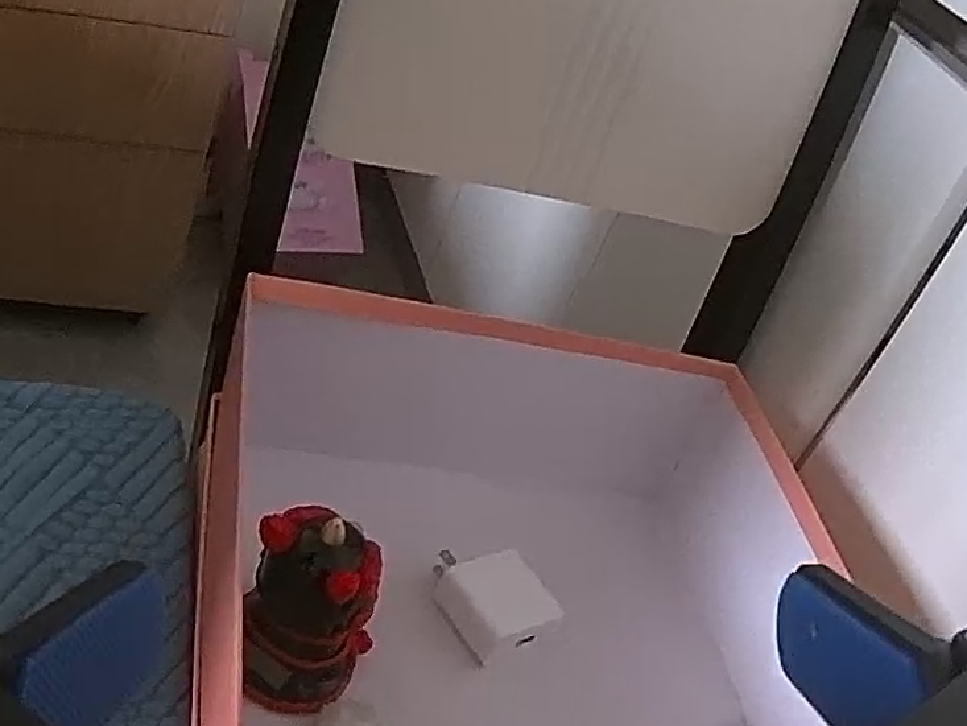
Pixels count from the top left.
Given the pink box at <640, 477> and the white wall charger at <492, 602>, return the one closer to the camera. The white wall charger
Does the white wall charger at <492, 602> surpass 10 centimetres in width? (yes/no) No
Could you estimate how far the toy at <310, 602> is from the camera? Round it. 43 centimetres
